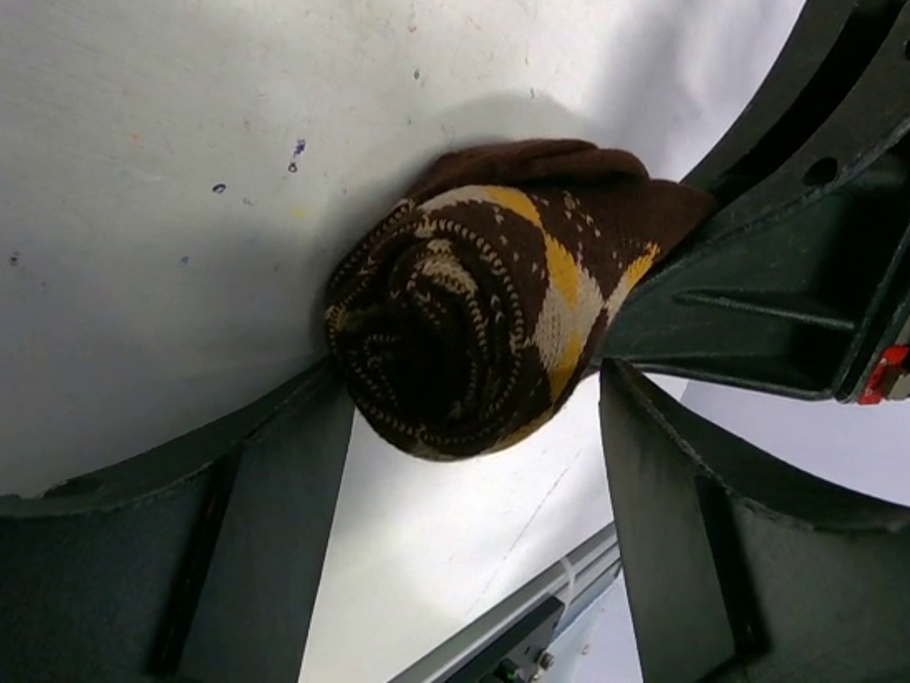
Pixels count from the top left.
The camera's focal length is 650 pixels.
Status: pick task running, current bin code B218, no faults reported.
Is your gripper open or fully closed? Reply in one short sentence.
Your gripper isn't fully closed; its fingers are apart.
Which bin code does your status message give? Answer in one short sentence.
The current bin code is B218.
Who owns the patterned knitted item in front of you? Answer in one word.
Unknown
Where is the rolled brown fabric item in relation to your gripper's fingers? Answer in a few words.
between the fingers
